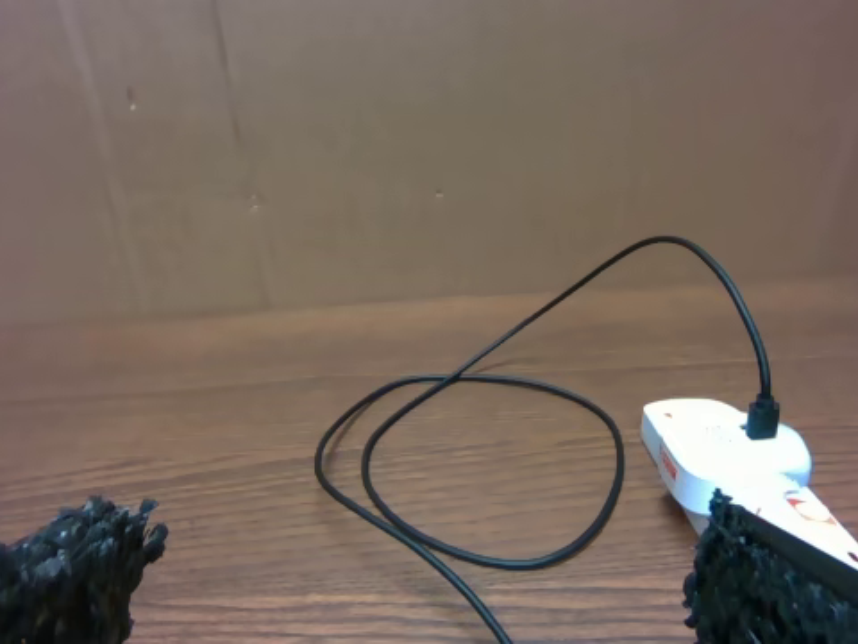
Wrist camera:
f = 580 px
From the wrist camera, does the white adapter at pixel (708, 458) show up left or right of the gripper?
Right
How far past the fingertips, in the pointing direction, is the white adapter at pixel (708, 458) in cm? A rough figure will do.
Roughly 17 cm
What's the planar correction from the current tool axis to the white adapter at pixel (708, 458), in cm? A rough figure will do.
Right: 14 cm and down: 12 cm
